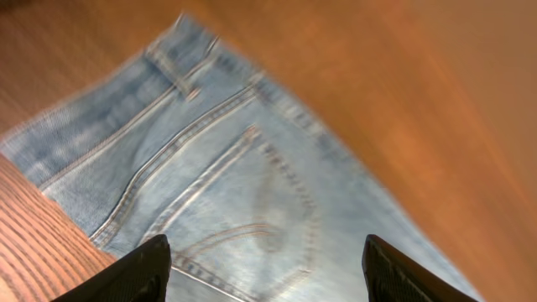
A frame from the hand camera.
(1) What's the approach distance from the fingertips to the jeans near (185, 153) (m)?
Solution: 0.156
(2) Would the gripper have to move left or right to meet the jeans?
Solution: left
